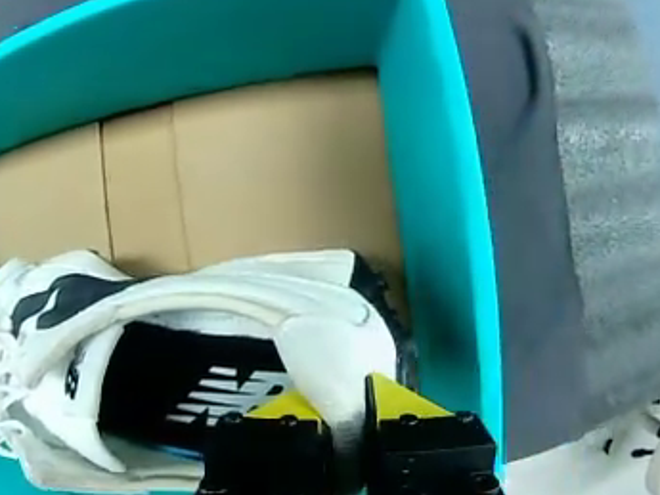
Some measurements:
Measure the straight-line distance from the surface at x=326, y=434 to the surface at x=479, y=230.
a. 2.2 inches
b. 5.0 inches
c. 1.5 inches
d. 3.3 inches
d.
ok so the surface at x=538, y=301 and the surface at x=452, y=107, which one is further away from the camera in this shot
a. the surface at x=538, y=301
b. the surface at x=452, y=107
a.
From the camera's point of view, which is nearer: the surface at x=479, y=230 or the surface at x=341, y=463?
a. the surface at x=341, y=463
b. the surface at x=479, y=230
a.
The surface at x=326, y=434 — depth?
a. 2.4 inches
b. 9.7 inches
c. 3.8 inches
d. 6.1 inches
c.
